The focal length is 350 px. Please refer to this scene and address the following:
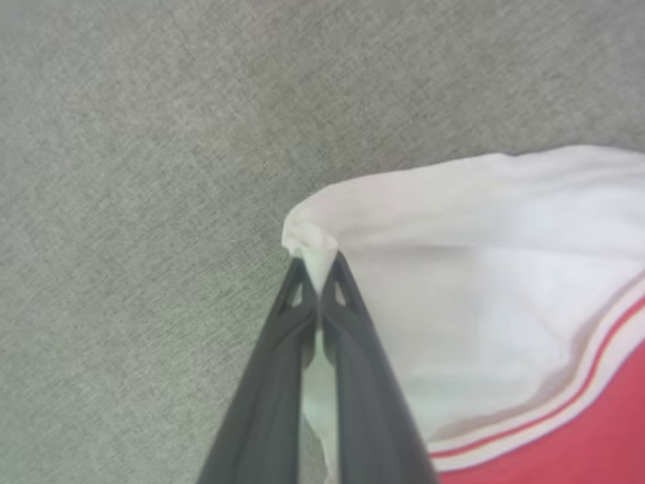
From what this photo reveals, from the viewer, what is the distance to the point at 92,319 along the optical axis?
0.135 m

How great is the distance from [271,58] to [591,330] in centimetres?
13.9

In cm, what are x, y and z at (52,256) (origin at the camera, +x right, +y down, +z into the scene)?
(-10.2, 0.6, 13.3)

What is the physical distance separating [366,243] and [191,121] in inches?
2.82

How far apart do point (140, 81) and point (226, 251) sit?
65mm

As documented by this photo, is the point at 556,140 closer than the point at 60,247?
Yes

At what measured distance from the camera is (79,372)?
13.9 cm

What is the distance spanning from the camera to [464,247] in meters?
0.113

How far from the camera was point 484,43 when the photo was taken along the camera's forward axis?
0.344ft

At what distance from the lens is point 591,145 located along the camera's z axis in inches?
4.18

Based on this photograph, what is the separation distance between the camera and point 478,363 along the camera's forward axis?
118 mm

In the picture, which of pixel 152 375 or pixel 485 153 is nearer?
pixel 485 153

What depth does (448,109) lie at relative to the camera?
0.358 feet

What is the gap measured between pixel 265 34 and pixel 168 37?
34mm

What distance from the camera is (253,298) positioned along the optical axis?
12.6 centimetres

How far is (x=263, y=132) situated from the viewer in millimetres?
117

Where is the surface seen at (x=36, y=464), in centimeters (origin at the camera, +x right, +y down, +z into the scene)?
(-12.3, 9.6, 15.0)

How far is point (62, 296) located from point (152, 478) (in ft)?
0.269

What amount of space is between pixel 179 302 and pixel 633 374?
0.530 ft

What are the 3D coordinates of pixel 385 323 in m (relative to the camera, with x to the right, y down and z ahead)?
(0.021, 0.027, 0.119)
